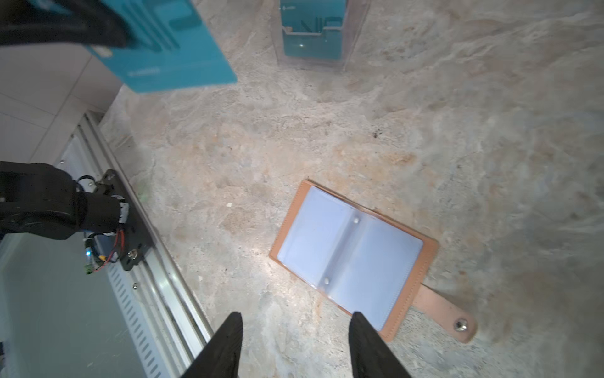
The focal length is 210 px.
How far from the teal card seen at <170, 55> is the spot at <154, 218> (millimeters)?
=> 338 millimeters
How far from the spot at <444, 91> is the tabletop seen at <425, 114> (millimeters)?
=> 29 millimeters
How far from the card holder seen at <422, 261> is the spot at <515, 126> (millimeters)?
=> 149 millimeters
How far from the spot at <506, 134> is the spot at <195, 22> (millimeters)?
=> 274 millimeters
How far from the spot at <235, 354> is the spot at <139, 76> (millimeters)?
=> 148 millimeters
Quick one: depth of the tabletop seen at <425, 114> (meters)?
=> 0.234 meters
